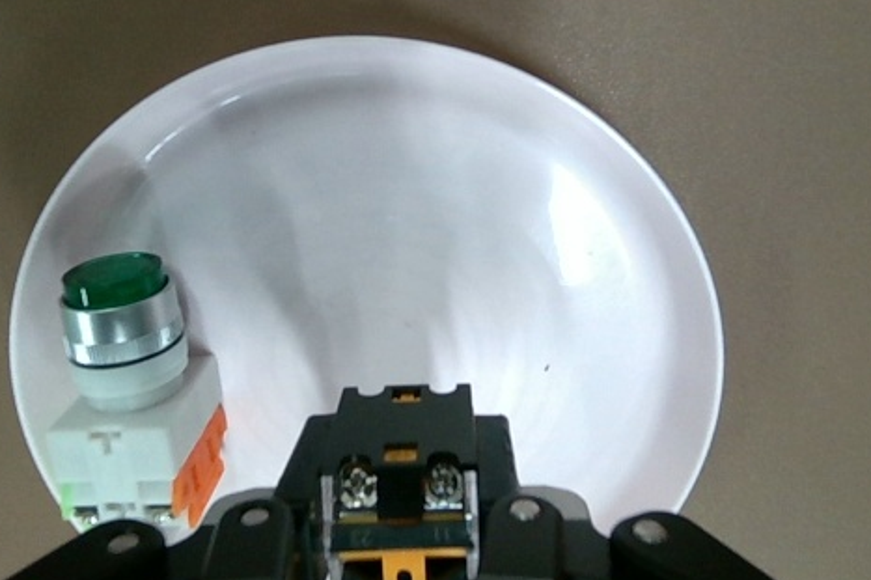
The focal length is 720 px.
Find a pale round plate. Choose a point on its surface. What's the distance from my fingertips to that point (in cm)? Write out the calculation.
Where the fingertips would meet: pixel (406, 454), depth ≈ 16.4 cm
Pale round plate: pixel (372, 211), depth ≈ 19.1 cm
Forward = object depth - fingertip depth = 19.1 - 16.4 = 2.7 cm
Right of the fingertips ≈ -1.1 cm
Down from the fingertips ≈ -5.4 cm
Straight-line distance = sqrt(forward^2 + right^2 + down^2) = sqrt(2.7^2 + (-1.1)^2 + (-5.4)^2) = 6.1 cm
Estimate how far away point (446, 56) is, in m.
0.17
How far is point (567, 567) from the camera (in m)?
0.11
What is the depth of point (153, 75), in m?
0.18
